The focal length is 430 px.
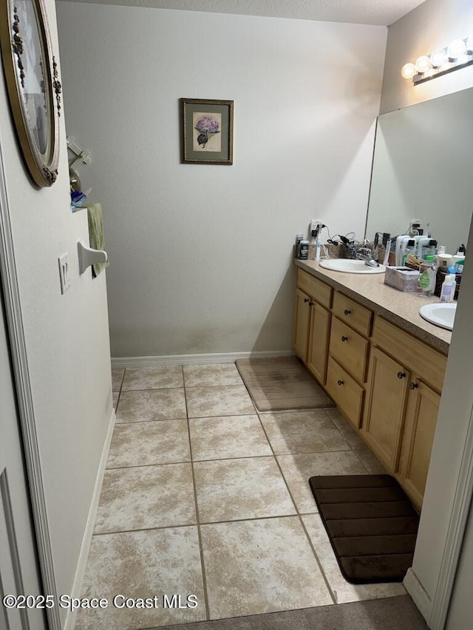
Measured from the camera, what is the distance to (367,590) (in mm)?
1513

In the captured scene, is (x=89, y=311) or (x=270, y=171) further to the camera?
(x=270, y=171)

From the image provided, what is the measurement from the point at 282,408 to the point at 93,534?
1.38m

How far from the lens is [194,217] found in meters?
3.17

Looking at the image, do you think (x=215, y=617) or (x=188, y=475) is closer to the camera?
(x=215, y=617)

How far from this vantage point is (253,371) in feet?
10.9

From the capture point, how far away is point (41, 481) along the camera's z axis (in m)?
1.05

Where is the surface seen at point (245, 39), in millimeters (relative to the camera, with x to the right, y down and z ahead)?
(62, -1861, 2904)

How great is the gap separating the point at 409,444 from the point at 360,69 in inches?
103

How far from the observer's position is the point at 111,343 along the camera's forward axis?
3324 mm

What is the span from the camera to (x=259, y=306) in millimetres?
3441

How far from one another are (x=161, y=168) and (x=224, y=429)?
183 cm

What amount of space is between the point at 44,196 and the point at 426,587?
168 centimetres

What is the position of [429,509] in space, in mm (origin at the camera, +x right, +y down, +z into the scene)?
(611, 620, 1366)

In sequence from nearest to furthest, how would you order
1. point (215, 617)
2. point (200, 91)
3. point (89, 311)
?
point (215, 617) → point (89, 311) → point (200, 91)

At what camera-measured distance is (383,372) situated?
6.77 ft

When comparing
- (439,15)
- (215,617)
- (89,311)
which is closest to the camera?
(215,617)

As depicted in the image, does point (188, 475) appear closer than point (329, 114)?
Yes

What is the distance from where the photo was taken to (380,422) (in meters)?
2.10

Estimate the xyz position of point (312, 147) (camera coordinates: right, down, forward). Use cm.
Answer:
(56, -123, 316)

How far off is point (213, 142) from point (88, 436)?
7.20 ft

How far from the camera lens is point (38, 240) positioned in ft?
3.62

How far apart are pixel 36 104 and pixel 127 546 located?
1550mm
